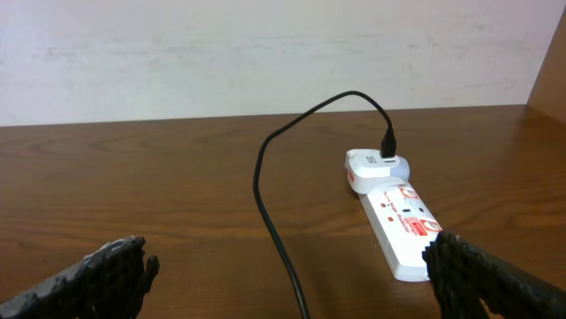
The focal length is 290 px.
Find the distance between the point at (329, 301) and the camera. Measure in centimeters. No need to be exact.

25 cm

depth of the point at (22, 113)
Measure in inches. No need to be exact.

24 in

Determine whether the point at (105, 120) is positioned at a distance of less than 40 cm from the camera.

No

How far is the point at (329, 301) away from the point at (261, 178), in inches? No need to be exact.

8 in

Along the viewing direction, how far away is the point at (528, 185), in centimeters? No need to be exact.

39 cm

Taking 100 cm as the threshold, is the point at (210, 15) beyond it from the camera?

No

